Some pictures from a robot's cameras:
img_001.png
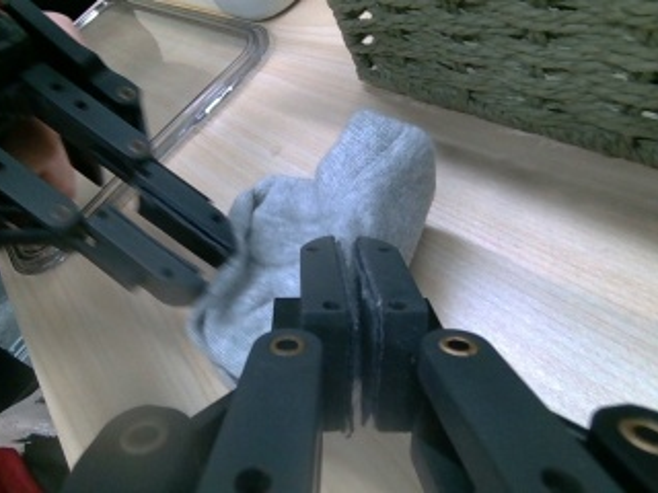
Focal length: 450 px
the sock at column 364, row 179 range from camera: 10.1 cm
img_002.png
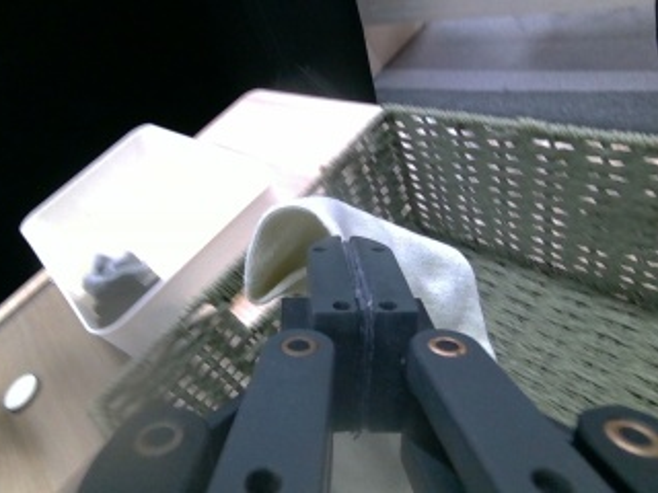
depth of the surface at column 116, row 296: 36.5 cm
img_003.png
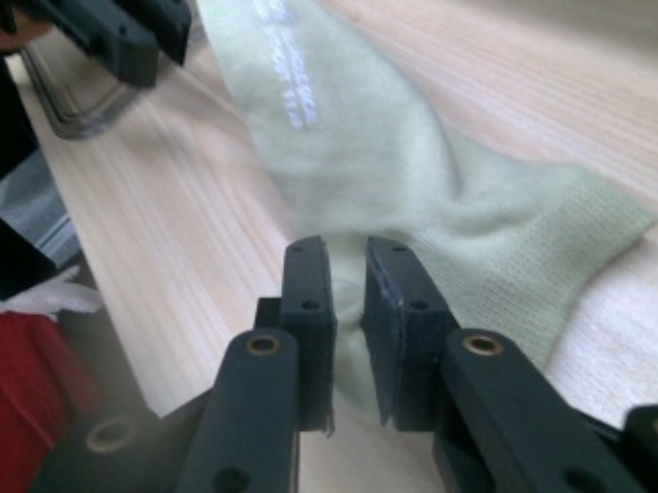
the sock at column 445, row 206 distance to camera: 10.7 cm
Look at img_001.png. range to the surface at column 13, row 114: 14.6 cm
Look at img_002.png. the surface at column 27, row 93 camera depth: 114.9 cm
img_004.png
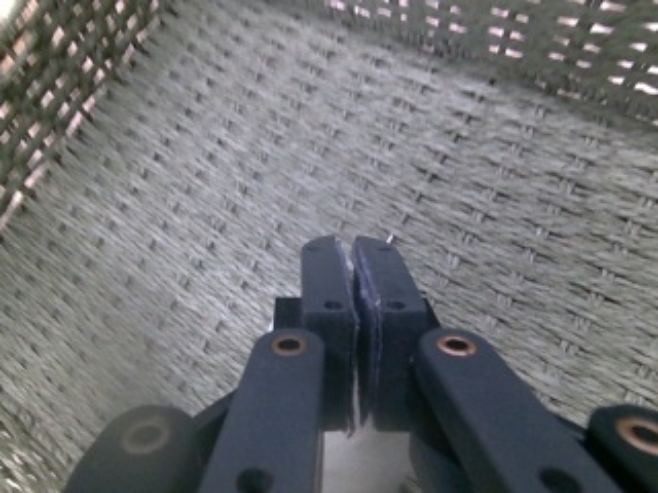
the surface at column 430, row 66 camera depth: 20.9 cm
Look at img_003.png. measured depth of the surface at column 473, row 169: 12.0 cm
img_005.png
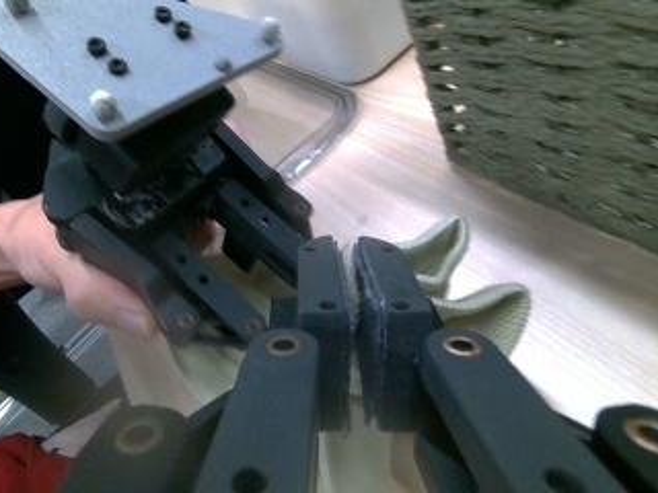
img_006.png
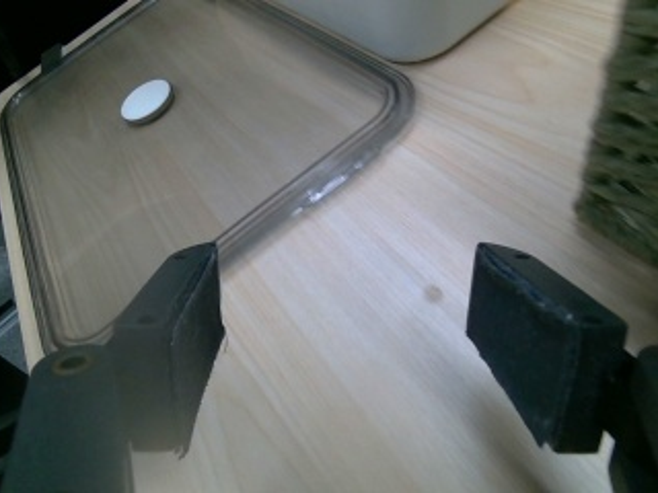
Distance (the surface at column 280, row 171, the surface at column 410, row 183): 6.1 cm
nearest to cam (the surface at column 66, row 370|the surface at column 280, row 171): the surface at column 66, row 370
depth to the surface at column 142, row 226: 21.7 cm
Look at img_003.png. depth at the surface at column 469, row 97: 14.5 cm
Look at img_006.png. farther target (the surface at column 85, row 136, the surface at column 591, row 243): the surface at column 85, row 136
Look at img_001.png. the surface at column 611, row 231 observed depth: 13.1 cm
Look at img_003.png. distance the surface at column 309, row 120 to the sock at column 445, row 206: 5.9 cm
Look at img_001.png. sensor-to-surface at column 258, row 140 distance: 22.0 cm
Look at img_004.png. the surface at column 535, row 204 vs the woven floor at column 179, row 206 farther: the woven floor at column 179, row 206
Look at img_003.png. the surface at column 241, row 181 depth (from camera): 16.7 cm
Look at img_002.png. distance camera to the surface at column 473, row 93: 159.8 cm
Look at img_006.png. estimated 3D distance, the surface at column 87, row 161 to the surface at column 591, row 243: 26.6 cm
